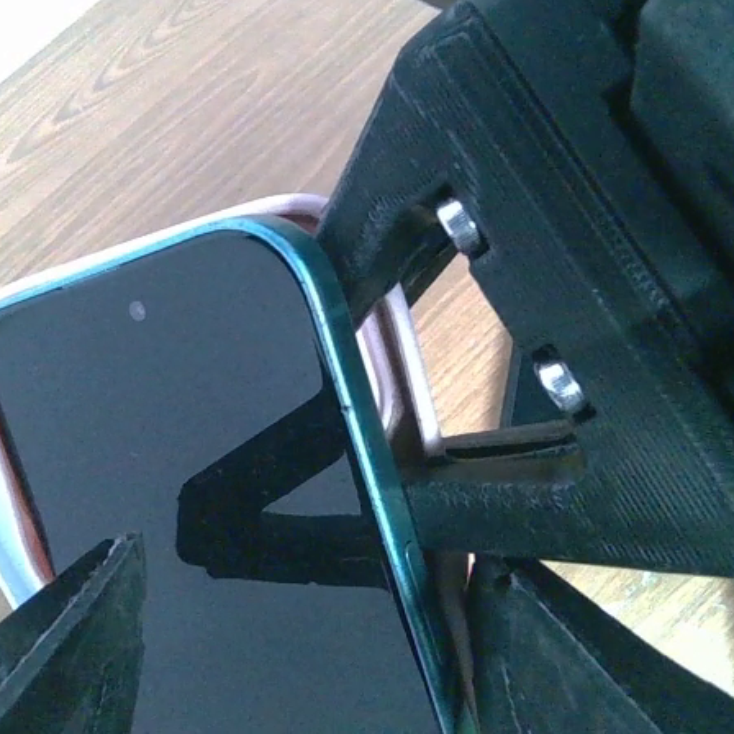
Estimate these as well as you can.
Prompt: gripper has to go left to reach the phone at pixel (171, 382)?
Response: yes

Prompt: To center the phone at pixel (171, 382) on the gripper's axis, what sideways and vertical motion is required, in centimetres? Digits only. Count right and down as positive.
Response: -1.8, -3.0

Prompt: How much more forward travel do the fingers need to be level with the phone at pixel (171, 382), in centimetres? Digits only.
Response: 0.6

